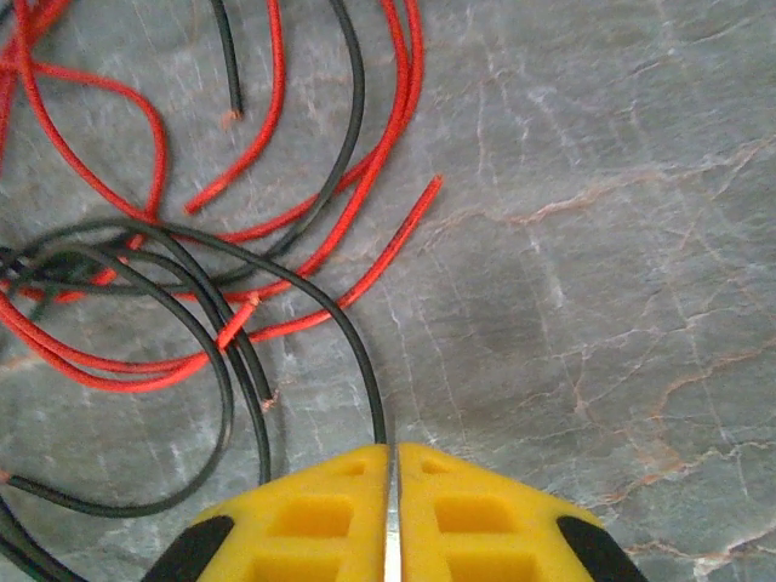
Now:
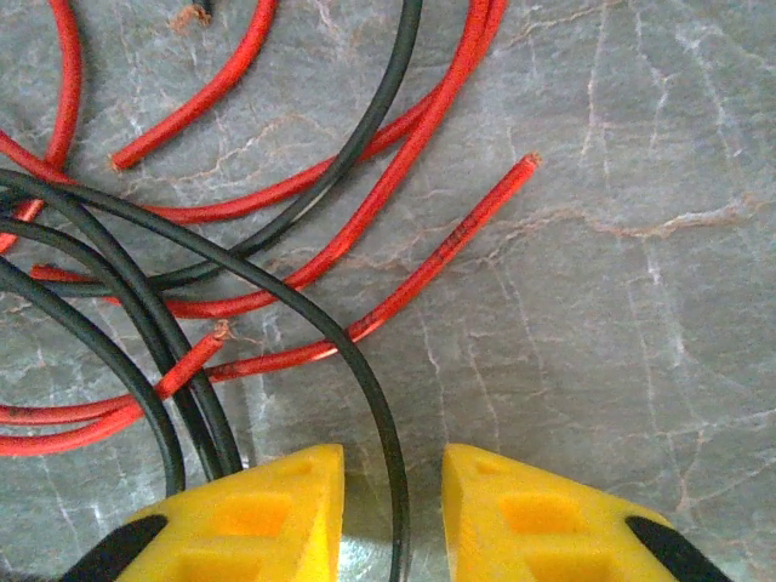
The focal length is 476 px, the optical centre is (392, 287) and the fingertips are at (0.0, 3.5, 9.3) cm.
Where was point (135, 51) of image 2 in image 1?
[198, 142]
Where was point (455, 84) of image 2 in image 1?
[390, 137]
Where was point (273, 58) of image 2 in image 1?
[281, 136]
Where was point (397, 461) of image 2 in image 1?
[375, 395]
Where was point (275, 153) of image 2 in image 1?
[285, 193]
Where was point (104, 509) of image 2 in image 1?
[180, 447]
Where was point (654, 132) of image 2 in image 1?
[522, 155]
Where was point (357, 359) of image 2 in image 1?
[345, 322]
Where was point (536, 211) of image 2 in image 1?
[453, 212]
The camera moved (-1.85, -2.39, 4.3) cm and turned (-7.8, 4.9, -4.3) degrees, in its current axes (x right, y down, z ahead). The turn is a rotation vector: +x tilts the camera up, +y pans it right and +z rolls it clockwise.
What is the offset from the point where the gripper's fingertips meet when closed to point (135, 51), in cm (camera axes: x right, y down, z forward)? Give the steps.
In image 1: (198, 142)
Lens distortion: small
Without the rotation = (198, 142) rotated by (7.8, -4.9, 4.3) degrees = (151, 42)
Disparity in x = 151 − 135 = 16 px
Pixels from centre = 151 − 392 = -241 px
Depth = (focal length × move right − pixels from centre × move ahead) / disparity = (476 × (-1.85) − (-241) × 4.3) / 16 = (-880.6 − (-1036.3)) / 16 = 155.7 / 16 = 9.7 cm
Right of the camera = (x − centre x) × depth / focal length = (135 − 392) × 9.7 / 476 = -5.2 cm
Down from the camera = (y − centre y) × depth / focal length = (51 − 287) × 9.7 / 476 = -4.8 cm
Offset = (right, down, depth) − fingertips = (-5.2, -4.8, 9.7) − (0.0, 3.5, 9.3) = (-5.2, -8.3, 0.4) cm
Would the fingertips close on that exact spot? no
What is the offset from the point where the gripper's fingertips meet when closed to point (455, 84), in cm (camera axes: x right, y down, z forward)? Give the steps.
In image 1: (390, 137)
Lens distortion: small
Without the rotation = (390, 137) rotated by (7.8, -4.9, 4.3) degrees = (362, 60)
Disparity in x = 362 − 455 = -93 px
Pixels from centre = 362 − 392 = -30 px
Depth = (focal length × move right − pixels from centre × move ahead) / disparity = (476 × (-1.85) − (-30) × 4.3) / (-93) = (-880.6 − (-129)) / (-93) = -751.6 / (-93) = 8.1 cm
Right of the camera = (x − centre x) × depth / focal length = (455 − 392) × 8.1 / 476 = 1.1 cm
Down from the camera = (y − centre y) × depth / focal length = (84 − 287) × 8.1 / 476 = -3.5 cm
Offset = (right, down, depth) − fingertips = (1.1, -3.5, 8.1) − (0.0, 3.5, 9.3) = (1.1, -7.0, -1.2) cm
Would the fingertips close on that exact spot? no
